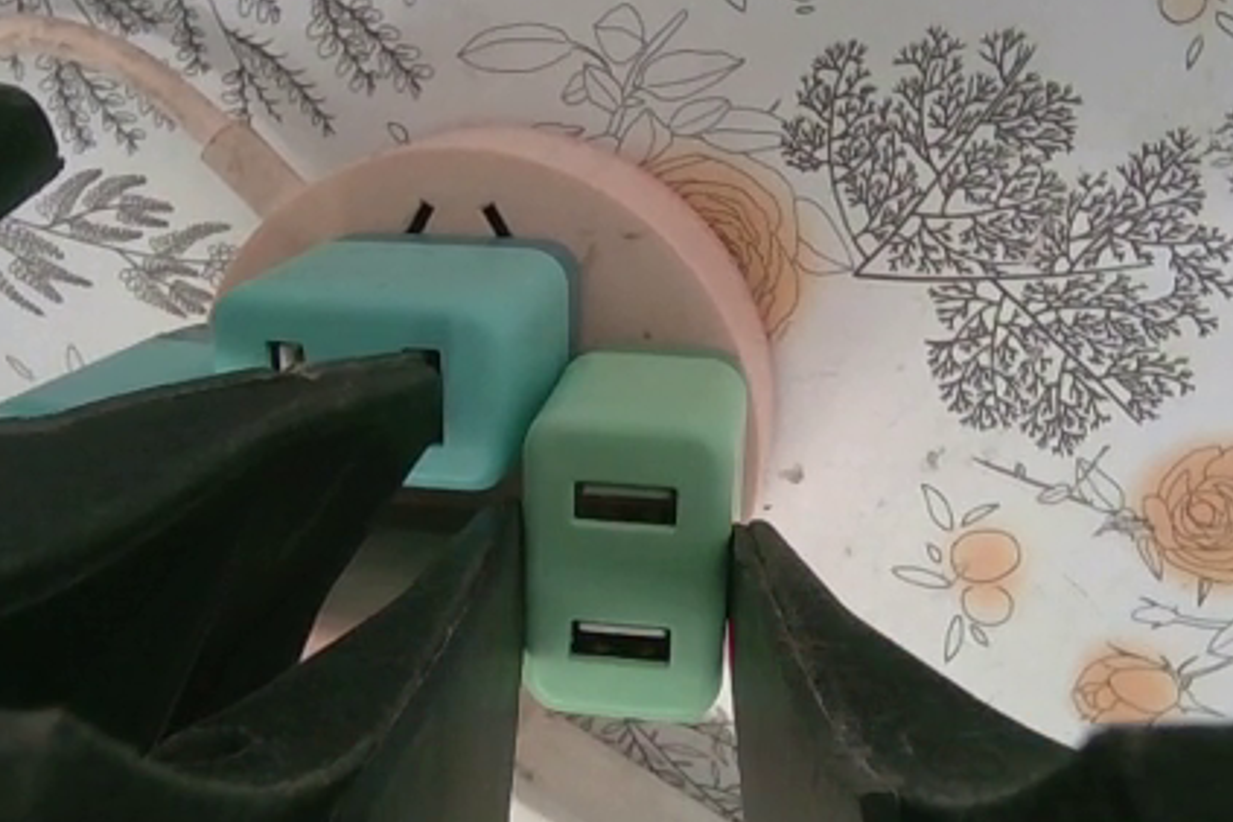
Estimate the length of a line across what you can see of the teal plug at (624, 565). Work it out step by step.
Actual size: about 4.8 cm
Edge pixels: (612, 716), (642, 353)
Size in pixels = sqrt((642 - 612)^2 + (716 - 353)^2) = 364 px
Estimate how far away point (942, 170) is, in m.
0.20
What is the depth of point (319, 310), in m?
0.14
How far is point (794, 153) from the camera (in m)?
0.20
